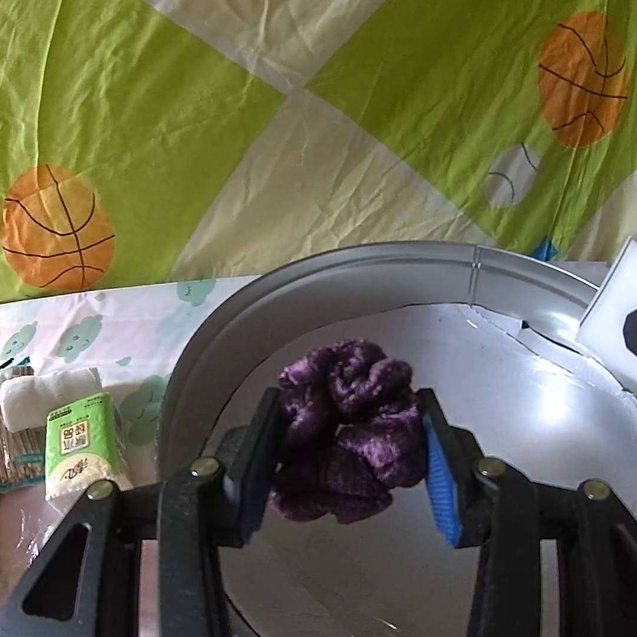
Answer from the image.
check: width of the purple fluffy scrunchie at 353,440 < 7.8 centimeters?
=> yes
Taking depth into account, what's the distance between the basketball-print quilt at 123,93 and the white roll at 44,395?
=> 22.5 centimeters
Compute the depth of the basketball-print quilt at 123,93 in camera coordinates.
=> 20.4 centimeters
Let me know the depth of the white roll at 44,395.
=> 16.5 centimeters
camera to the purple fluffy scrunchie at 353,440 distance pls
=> 9.3 centimeters
